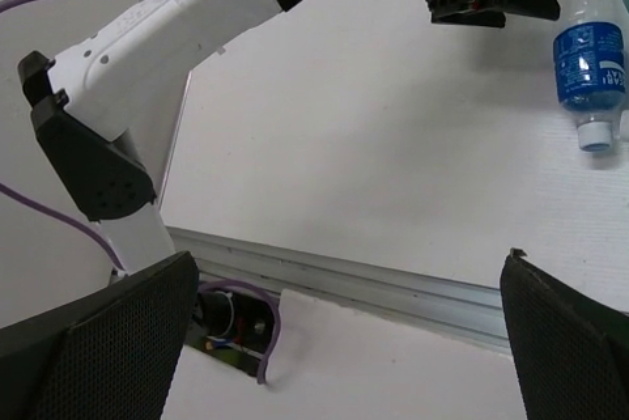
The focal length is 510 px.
**Question:** Distance from the end of the fingers to the blue label located at 591,47, please.
**Answer:** 413 mm

